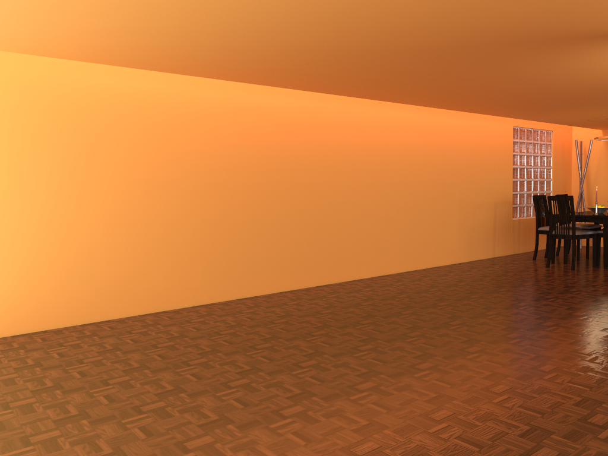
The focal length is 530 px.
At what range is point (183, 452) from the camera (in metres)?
1.82

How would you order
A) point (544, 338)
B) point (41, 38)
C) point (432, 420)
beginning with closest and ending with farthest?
1. point (432, 420)
2. point (41, 38)
3. point (544, 338)

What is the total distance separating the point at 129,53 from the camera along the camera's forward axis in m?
3.04

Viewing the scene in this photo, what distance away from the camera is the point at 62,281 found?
3.59 meters

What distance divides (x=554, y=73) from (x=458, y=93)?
2.83 ft

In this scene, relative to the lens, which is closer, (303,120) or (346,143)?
(303,120)

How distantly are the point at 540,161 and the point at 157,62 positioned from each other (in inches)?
236

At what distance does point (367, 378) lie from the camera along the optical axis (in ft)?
8.22

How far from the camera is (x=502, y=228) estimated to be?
22.8 ft

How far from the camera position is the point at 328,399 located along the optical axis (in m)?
2.26

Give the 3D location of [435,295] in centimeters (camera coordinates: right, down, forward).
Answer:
(111, 57, 445)

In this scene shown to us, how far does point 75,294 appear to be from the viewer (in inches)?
144

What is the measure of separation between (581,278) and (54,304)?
4.65 metres

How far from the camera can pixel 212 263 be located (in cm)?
430

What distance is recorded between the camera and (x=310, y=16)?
8.11 feet

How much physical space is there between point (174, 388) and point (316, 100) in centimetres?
322

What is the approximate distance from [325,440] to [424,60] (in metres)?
2.46

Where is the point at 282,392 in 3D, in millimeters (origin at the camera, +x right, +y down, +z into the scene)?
(-94, 734, 2355)

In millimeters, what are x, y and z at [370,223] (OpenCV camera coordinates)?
(680, -46, 5406)

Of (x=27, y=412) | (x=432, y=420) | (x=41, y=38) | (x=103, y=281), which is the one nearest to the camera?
(x=432, y=420)

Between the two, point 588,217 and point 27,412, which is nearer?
point 27,412

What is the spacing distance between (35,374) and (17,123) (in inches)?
65.5

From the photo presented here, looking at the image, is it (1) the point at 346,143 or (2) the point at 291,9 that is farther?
(1) the point at 346,143
